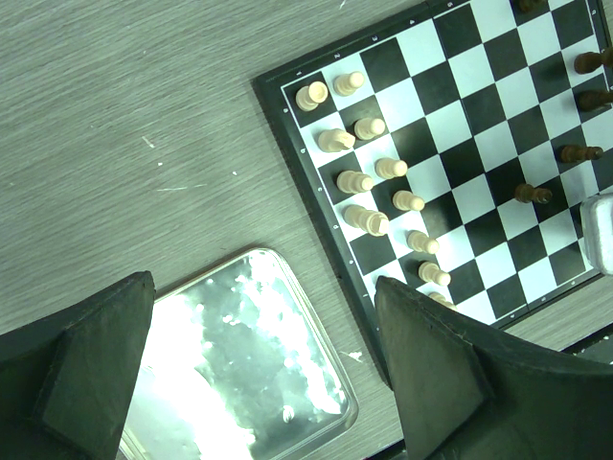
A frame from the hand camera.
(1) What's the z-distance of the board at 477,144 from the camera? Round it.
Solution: 14 inches
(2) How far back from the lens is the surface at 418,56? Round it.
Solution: 13 inches
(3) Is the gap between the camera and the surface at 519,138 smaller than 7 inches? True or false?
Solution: false
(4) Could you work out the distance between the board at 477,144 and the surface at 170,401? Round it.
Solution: 13 inches
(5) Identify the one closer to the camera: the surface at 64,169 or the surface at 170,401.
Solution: the surface at 64,169
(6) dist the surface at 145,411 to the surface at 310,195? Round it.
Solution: 9 inches
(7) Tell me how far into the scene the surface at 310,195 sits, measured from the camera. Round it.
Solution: 13 inches
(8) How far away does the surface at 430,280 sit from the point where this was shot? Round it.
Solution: 14 inches
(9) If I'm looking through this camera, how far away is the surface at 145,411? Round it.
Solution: 13 inches
